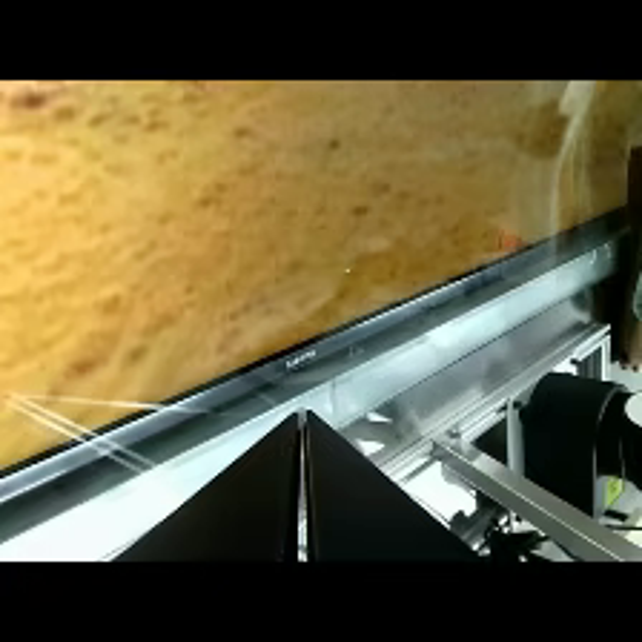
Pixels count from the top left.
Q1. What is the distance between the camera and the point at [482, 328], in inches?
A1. I'd estimate 25.5 inches.

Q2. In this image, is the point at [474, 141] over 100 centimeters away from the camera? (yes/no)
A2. no

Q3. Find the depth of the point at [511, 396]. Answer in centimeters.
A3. I'd say 66.7 centimeters.

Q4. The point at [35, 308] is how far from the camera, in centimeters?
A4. About 35.8 centimeters from the camera.

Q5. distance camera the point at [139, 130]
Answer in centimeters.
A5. It's 38.2 centimeters away.

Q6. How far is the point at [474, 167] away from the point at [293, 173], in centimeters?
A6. Around 22.8 centimeters.

